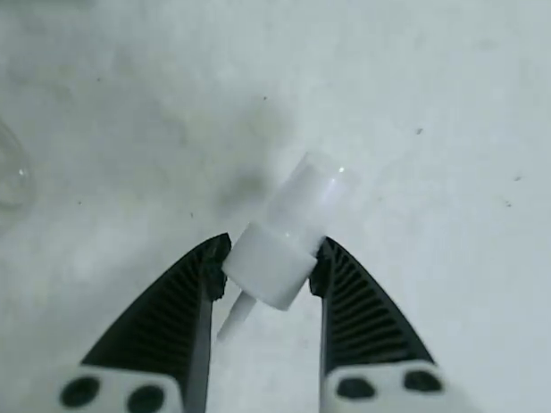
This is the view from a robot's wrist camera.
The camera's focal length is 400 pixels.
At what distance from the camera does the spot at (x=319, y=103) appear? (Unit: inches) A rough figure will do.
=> The spot at (x=319, y=103) sits about 6 in away.
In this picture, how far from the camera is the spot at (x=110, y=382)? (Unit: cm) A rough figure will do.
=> Somewhere near 8 cm.
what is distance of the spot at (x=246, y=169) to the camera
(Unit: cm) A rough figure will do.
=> It's 14 cm away.
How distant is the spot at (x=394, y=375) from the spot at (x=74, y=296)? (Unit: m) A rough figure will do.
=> Roughly 0.12 m.
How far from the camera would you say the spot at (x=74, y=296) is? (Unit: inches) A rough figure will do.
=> 6 in.
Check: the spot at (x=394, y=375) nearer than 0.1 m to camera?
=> Yep.
